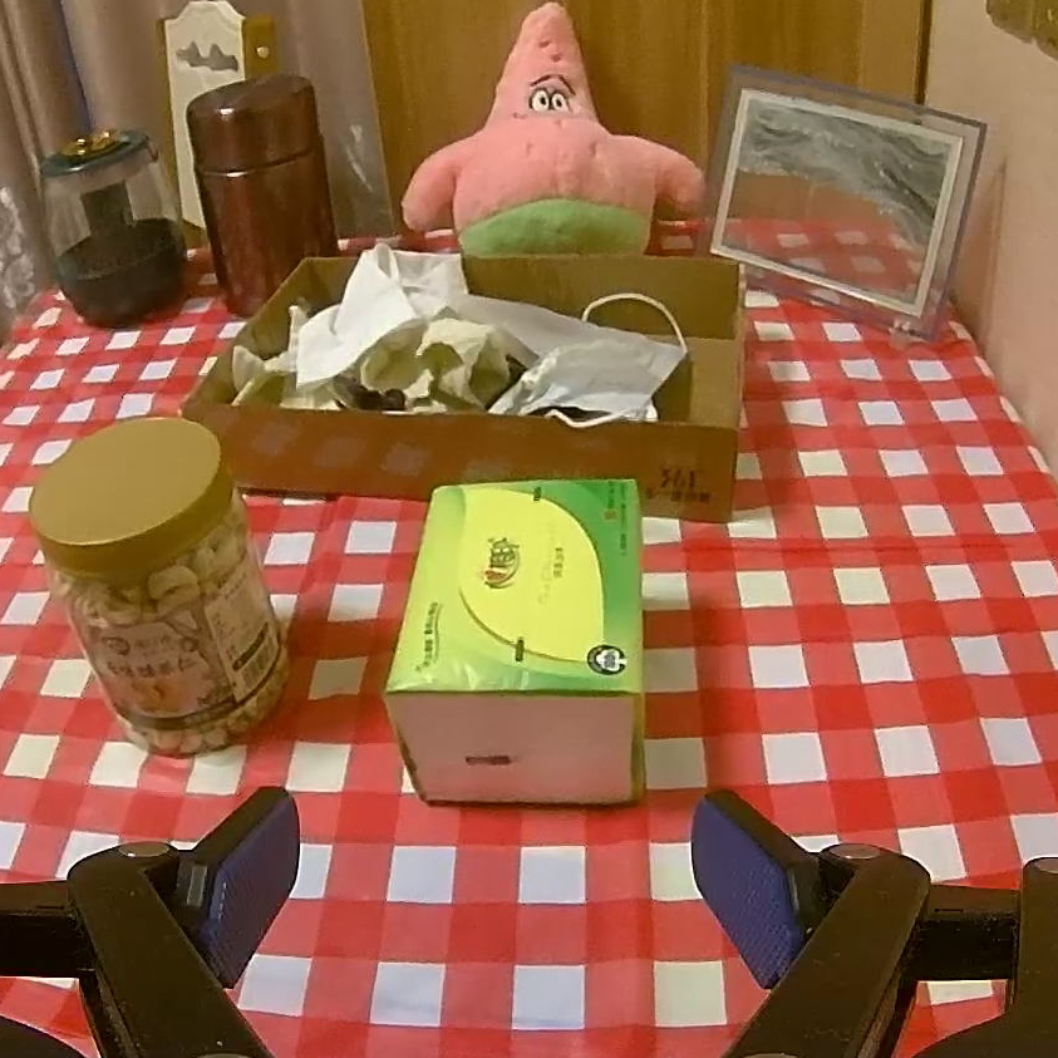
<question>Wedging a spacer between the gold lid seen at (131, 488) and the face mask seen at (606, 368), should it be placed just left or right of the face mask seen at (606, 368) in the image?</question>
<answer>Left.</answer>
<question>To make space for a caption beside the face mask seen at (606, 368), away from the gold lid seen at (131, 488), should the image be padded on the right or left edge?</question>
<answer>Right.</answer>
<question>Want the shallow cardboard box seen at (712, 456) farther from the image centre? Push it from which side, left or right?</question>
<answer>Left.</answer>
